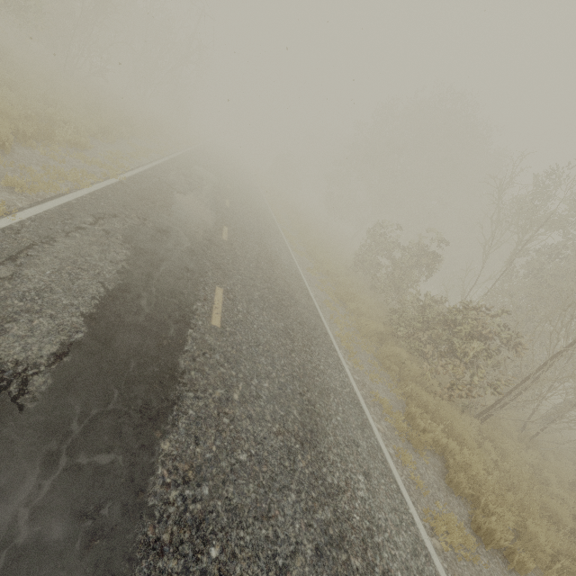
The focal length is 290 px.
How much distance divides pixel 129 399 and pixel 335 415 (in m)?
3.52

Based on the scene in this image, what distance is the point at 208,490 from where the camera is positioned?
2914 millimetres

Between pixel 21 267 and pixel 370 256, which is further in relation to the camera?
pixel 370 256

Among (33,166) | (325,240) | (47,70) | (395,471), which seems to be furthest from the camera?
(325,240)

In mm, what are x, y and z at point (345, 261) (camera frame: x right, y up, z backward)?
(4031, 1873, -20312)

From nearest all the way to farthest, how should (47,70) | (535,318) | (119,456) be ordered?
1. (119,456)
2. (535,318)
3. (47,70)

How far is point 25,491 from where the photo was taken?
2.19 meters

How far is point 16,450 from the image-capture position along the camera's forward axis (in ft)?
7.73

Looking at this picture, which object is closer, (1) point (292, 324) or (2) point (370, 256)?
(1) point (292, 324)

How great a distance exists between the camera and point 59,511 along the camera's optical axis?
2.20 m

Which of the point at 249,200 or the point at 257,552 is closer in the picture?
the point at 257,552

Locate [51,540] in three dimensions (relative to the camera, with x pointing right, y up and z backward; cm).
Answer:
(-169, -180, -206)

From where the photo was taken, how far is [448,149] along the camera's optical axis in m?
30.8

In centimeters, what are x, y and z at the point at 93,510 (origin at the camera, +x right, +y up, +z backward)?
(-156, -179, -231)

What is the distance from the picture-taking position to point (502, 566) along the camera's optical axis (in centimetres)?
489

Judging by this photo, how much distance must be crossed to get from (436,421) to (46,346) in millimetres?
8409

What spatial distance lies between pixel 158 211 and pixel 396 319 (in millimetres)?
9773

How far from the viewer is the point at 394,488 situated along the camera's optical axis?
15.3ft

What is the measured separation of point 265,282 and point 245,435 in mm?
5309

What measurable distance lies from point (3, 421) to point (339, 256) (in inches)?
800

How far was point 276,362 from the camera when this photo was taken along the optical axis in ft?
18.1

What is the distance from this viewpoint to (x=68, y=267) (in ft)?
14.7

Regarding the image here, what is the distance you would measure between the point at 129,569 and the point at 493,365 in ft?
35.9
